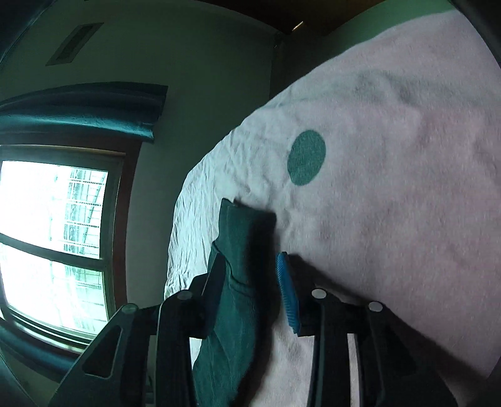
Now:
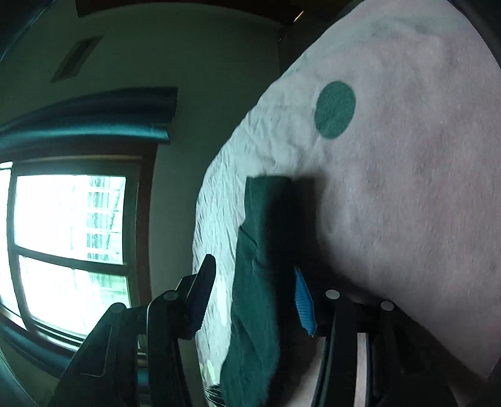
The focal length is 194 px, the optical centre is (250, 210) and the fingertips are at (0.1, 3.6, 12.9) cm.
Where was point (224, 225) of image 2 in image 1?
[200, 234]
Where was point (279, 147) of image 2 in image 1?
[254, 178]
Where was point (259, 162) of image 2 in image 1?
[235, 186]
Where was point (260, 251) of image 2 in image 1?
[236, 268]
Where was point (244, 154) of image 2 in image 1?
[223, 173]
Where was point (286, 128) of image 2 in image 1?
[263, 161]
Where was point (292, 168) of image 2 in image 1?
[263, 202]
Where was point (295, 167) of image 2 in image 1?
[266, 202]
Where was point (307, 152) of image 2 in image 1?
[277, 191]
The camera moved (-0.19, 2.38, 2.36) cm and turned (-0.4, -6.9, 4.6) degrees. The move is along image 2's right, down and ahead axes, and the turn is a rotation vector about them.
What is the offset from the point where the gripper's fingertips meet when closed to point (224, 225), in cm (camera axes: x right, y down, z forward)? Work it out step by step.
Same point in image 1: (200, 234)
Lens distortion: too large to triangulate
Depth by eye ≈ 36.2 cm
Right of the camera = (x - centre x) * depth / focal length = (224 - 250) * 36.2 / 194 = -4.9 cm
Down from the camera = (y - centre y) * depth / focal length = (225 - 210) * 36.2 / 194 = 2.8 cm
From the fingertips = (right, down, depth) - fingertips = (-4.9, 2.8, 36.2) - (0.1, 3.6, 12.9) = (-5.0, -0.8, 23.3) cm
Between the fingers? no
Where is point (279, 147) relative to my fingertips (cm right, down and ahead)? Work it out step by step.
Same point in image 1: (254, 178)
Lens distortion: too large to triangulate
Depth by eye ≈ 18.0 cm
Right of the camera ≈ 2.7 cm
Down from the camera ≈ -6.1 cm
From the fingertips = (right, down, depth) - fingertips = (2.7, -6.1, 18.0) - (0.1, 3.6, 12.9) = (2.6, -9.7, 5.1) cm
Between the fingers? no
